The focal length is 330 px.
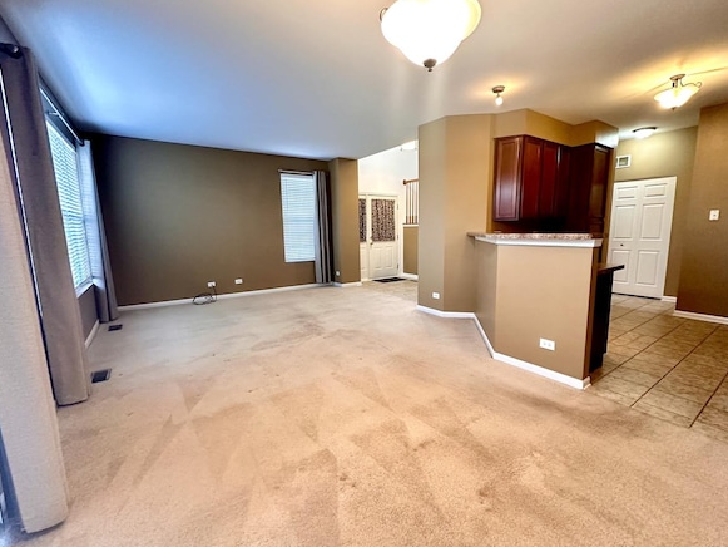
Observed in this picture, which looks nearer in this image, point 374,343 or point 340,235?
point 374,343

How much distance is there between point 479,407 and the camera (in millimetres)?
2263

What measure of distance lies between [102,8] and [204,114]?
1.97 metres

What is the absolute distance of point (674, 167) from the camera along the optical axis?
5.09 meters

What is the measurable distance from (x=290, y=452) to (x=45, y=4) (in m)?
3.09

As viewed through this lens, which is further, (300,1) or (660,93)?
(660,93)

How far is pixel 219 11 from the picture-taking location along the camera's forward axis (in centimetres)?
216

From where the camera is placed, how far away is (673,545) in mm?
1256

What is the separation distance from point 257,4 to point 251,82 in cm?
116

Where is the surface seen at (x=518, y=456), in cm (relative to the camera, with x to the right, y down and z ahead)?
(86, 101, 178)

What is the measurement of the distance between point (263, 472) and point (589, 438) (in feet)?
6.21

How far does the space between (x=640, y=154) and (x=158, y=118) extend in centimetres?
744

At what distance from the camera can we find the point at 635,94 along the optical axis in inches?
141

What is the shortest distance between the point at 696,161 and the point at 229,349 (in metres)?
6.22

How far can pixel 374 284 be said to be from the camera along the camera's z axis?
7.31 metres

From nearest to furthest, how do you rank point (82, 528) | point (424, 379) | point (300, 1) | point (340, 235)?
point (82, 528), point (300, 1), point (424, 379), point (340, 235)

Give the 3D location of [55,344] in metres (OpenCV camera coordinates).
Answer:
(-2.18, 0.50, 2.38)

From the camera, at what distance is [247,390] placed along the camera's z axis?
2.60 m

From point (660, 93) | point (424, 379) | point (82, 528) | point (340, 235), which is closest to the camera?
point (82, 528)

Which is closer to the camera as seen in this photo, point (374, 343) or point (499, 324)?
point (499, 324)

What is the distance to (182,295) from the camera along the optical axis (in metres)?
5.64

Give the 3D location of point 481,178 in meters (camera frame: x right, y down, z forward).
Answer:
(1.54, -1.23, 4.21)

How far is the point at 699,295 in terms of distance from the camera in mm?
4196
